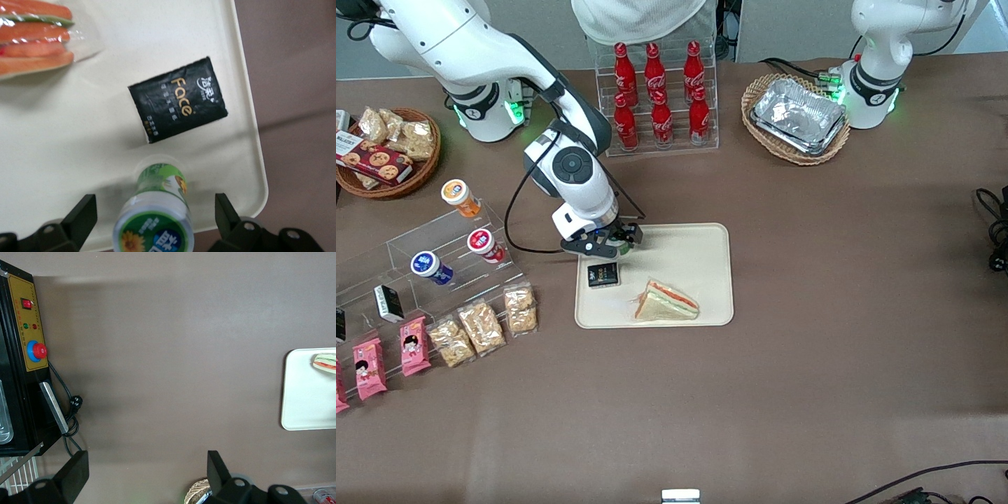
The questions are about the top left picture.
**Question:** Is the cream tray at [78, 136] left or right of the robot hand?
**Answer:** left

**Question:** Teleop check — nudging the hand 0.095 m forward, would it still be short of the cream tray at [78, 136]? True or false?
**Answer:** false

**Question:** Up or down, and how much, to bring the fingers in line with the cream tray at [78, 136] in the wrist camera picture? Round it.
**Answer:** 0.04 m up

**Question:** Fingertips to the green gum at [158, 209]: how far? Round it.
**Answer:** 0.03 m

